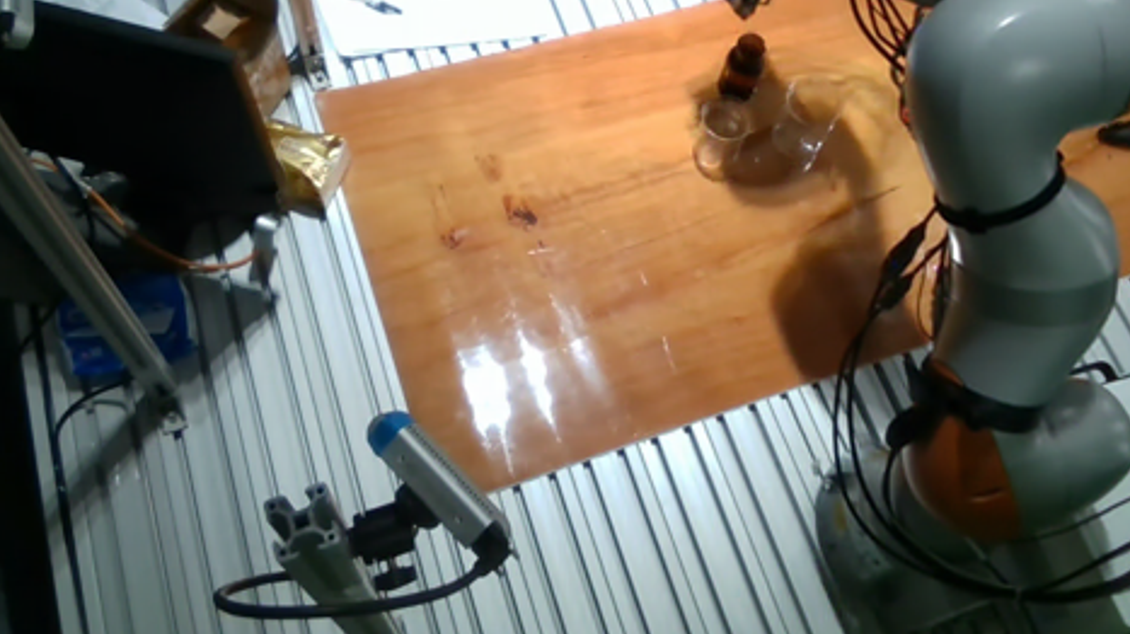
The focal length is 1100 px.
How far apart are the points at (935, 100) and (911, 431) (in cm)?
32.1
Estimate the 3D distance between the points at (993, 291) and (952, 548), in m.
0.246
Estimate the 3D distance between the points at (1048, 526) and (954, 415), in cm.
13.3
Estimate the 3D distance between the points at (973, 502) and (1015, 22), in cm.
41.7
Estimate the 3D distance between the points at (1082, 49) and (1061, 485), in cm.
38.7
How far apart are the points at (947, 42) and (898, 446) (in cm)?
38.4
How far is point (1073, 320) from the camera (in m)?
0.894
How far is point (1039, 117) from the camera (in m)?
0.816
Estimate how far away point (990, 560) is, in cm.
98.8
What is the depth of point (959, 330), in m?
0.945
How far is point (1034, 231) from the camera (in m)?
0.861
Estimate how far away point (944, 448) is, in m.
0.951
